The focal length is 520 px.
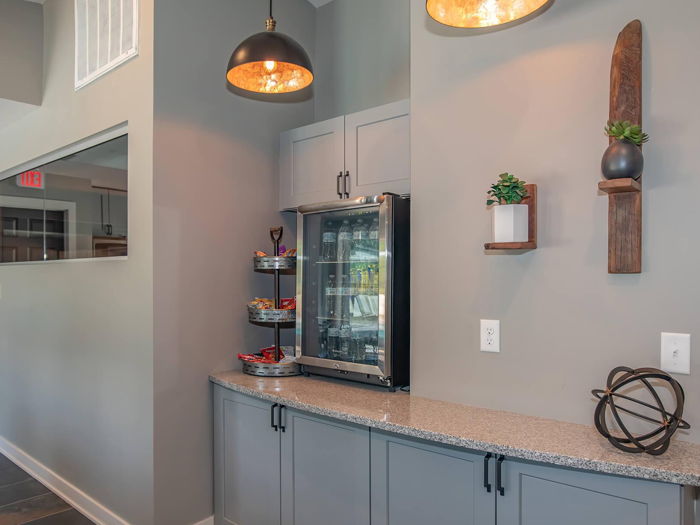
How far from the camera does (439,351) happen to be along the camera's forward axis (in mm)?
2231

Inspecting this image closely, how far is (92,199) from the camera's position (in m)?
2.90

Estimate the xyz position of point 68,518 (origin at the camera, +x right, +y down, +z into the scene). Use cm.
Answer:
(-156, 142, 272)

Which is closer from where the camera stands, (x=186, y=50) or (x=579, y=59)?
(x=579, y=59)

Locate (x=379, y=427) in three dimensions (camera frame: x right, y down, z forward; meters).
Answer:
(0.10, 0.60, 1.92)

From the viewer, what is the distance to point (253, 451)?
2.42 m

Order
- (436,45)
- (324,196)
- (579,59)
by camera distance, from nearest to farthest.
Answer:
(579,59) → (436,45) → (324,196)

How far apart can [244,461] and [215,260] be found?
1.02 metres

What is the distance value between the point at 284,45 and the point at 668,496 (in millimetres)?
1968

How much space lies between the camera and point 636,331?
5.92ft

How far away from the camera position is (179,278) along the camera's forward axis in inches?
98.0

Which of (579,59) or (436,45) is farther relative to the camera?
(436,45)

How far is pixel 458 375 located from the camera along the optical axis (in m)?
2.18

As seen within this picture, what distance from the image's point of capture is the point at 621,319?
1.83 m

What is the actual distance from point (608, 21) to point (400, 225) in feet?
3.44

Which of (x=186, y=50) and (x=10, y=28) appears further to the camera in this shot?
(x=10, y=28)

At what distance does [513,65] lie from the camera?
2.08 m

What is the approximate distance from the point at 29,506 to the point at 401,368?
7.61ft

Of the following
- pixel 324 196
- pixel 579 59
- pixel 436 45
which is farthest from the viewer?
pixel 324 196

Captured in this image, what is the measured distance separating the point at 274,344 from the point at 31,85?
2.29 metres

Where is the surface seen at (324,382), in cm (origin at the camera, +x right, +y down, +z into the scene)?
(-13, 59, 257)

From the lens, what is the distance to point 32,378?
3.27m

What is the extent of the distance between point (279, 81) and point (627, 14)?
1.35m
